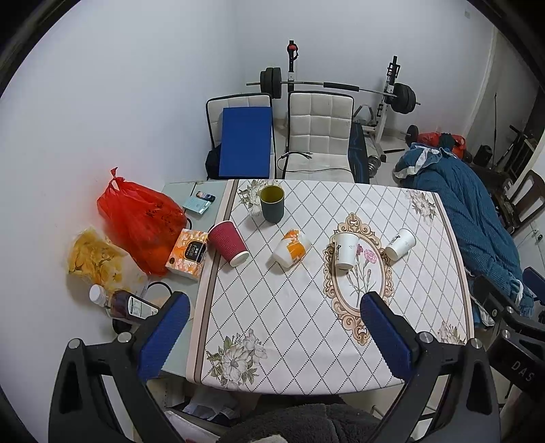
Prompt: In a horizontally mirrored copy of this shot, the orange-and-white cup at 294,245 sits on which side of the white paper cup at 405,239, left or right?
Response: right

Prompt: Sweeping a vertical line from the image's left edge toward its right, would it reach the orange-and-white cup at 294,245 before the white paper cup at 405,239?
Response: yes

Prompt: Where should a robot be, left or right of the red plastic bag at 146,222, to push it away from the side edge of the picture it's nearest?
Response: left

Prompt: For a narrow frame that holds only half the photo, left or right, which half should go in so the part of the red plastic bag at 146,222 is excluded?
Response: right

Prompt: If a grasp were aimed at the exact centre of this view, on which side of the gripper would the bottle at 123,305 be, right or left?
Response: left

